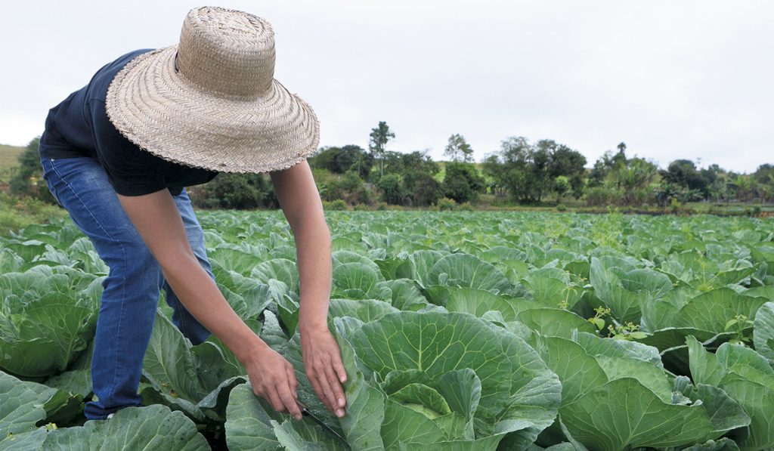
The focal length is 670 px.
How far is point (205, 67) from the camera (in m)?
1.385
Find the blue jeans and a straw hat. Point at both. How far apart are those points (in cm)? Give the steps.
Blue jeans: at (122, 280), depth ≈ 172.5 cm
Straw hat: at (214, 98), depth ≈ 141.0 cm
Difference in the image plane ≈ 51.9 cm
Depth difference = 172.5 − 141.0 = 31.5 cm
Distance = √(difference in the image plane² + depth difference²) = √(51.9² + 31.5²) = 60.7 cm
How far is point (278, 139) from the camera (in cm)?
147.4
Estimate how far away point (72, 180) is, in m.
1.883
